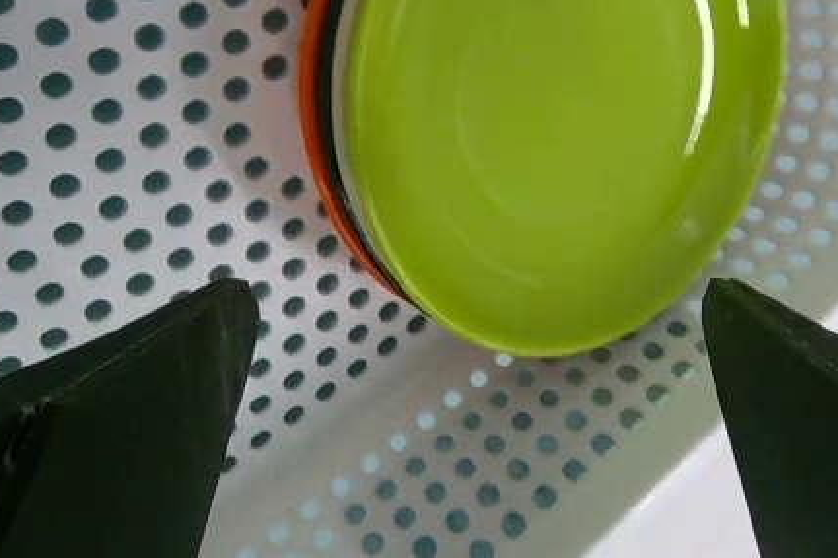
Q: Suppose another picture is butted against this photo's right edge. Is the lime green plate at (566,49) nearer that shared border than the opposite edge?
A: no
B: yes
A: B
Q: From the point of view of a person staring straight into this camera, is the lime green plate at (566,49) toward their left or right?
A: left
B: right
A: A
